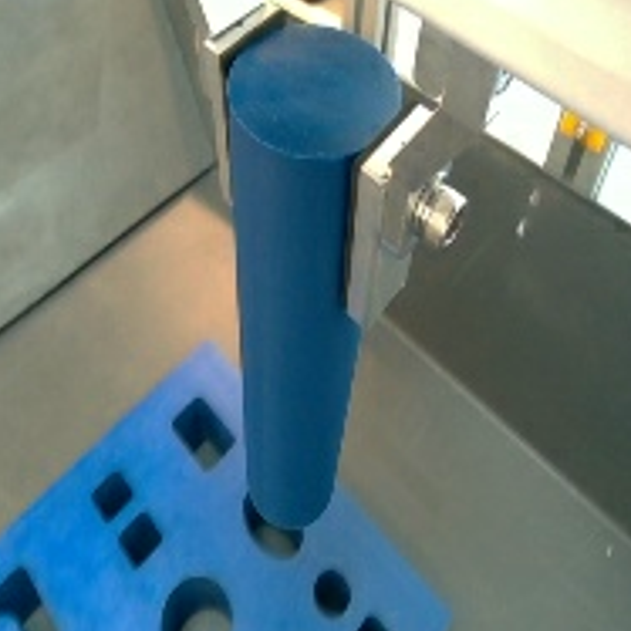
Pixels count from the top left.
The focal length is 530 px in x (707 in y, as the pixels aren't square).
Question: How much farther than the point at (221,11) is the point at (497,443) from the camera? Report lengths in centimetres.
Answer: 30.4cm

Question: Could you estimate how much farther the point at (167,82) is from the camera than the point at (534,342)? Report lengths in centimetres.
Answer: 15.1cm

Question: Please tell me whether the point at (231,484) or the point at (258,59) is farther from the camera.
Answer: the point at (231,484)

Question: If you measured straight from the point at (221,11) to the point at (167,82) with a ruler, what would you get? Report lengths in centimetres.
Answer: 47.4cm

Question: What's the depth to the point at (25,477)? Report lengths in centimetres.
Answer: 39.1cm

